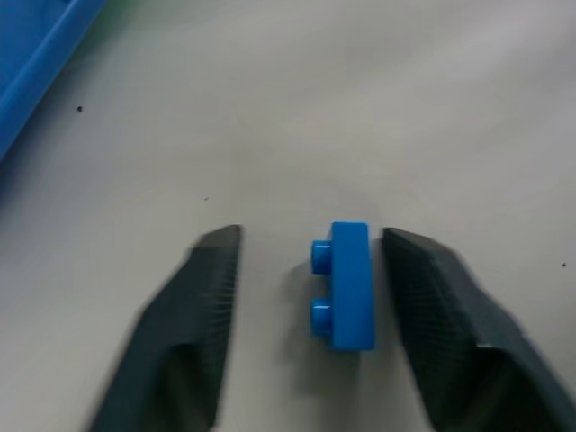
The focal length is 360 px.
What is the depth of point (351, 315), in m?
0.086
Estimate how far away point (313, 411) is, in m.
0.089
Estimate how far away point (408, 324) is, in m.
0.088
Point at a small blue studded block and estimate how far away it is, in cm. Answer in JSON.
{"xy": [351, 284], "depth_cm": 9.0}
